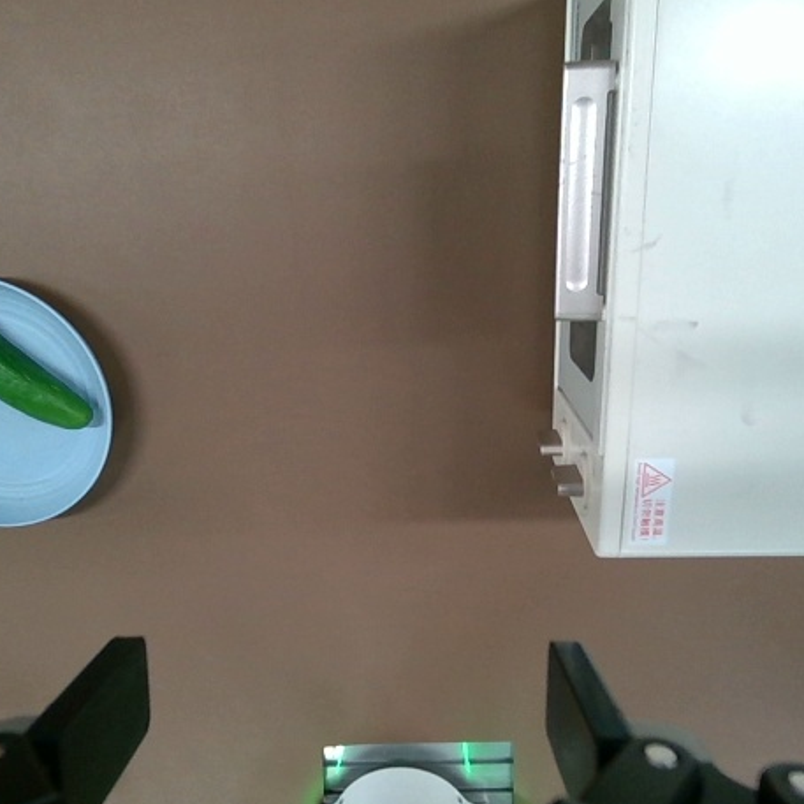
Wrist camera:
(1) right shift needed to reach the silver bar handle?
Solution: yes
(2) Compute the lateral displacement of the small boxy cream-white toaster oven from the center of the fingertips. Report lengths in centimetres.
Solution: right 20.6cm
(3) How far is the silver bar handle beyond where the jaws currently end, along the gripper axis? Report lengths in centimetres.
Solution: 22.5cm
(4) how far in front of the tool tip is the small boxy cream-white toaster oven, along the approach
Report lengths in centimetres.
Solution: 21.2cm
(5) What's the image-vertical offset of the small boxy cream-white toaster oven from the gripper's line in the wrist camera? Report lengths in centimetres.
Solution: up 10.0cm
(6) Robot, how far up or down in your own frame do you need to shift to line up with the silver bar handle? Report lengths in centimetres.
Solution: up 13.5cm
